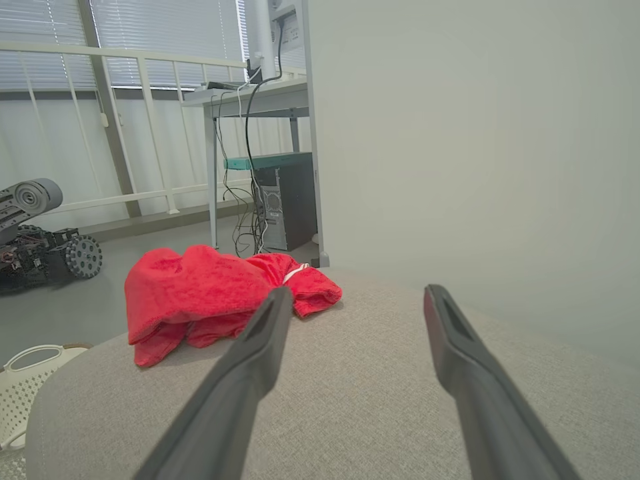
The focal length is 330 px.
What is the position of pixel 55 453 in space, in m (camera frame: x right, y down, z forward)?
(-0.229, 0.184, 0.282)

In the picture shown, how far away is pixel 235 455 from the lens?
64 mm

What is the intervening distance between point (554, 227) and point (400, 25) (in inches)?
20.14

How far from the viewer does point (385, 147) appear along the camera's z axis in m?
0.80

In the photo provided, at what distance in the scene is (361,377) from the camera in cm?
30.7

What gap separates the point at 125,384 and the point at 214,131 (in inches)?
56.37

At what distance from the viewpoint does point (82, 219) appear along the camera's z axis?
201.2 cm

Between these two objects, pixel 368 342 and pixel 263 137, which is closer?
pixel 368 342

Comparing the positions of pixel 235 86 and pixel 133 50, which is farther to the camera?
pixel 133 50

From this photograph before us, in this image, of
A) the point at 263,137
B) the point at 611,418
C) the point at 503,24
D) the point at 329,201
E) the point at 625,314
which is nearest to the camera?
the point at 611,418

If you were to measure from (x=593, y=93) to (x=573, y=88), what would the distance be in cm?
3.0

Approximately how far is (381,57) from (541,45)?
335mm

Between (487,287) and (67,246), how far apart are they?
1673 millimetres

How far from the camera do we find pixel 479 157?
63.0 centimetres

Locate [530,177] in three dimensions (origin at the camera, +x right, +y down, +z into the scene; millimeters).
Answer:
(380, -114, 567)

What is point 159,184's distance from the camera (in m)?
2.23

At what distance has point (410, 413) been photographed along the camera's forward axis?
25.8 centimetres

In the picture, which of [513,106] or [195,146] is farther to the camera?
[195,146]

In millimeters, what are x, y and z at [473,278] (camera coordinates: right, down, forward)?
(338, 84, 694)

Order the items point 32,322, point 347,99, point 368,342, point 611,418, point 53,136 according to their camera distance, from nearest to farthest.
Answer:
point 611,418
point 368,342
point 347,99
point 32,322
point 53,136

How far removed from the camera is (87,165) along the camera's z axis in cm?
198.7

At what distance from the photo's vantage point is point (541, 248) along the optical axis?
576 mm

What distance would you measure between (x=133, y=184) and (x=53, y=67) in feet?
2.17
